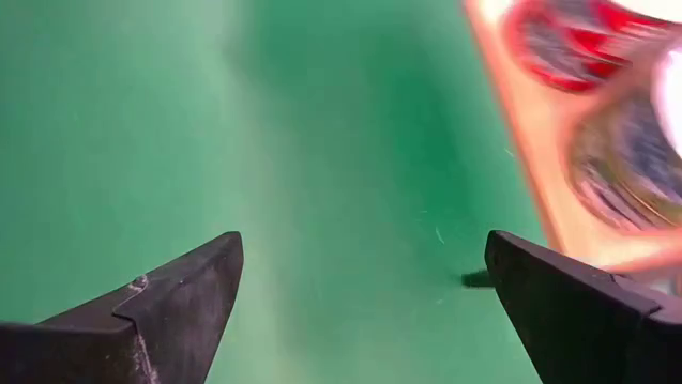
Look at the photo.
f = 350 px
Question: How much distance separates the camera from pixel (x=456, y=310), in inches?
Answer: About 12.6 in.

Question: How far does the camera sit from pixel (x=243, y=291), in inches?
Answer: About 12.2 in.

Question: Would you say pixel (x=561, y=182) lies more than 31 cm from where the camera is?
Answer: Nope.

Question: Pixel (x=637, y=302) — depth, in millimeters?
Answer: About 62 mm.

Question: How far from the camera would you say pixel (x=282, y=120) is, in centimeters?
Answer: About 35.3 cm.

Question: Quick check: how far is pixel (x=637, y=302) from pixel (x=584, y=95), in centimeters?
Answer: About 18.2 cm.

